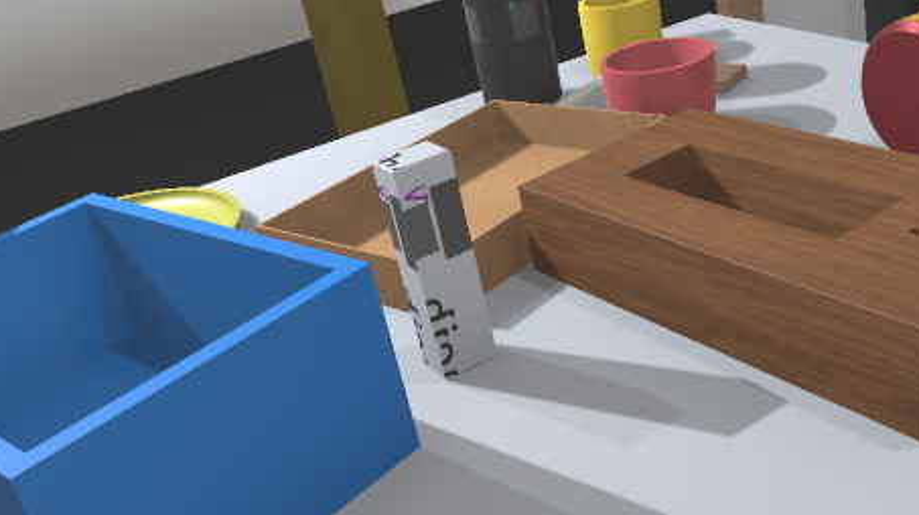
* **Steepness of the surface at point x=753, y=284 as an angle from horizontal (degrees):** 90
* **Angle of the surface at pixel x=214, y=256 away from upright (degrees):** 0
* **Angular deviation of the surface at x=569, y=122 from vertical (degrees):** 0
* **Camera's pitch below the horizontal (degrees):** 25
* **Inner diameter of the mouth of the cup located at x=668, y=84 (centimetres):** 5.9
